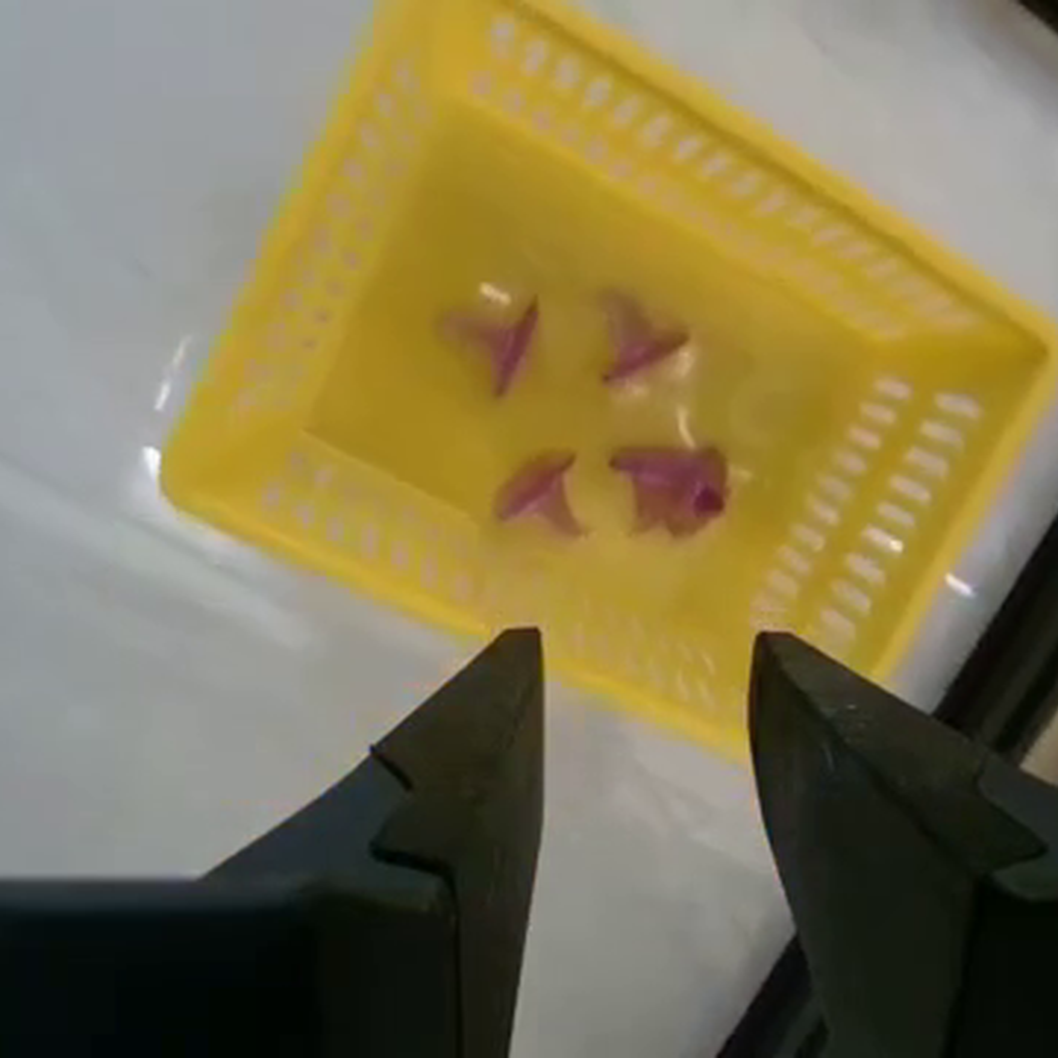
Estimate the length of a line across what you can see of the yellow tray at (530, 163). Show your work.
Physical size: about 15.0 cm
Opposite edges: (282, 212), (959, 546)
Size in pixels = sqrt((959 - 282)^2 + (546 - 212)^2) = 755 px
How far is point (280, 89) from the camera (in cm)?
21.3
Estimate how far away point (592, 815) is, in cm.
26.5
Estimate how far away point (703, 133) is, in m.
0.183
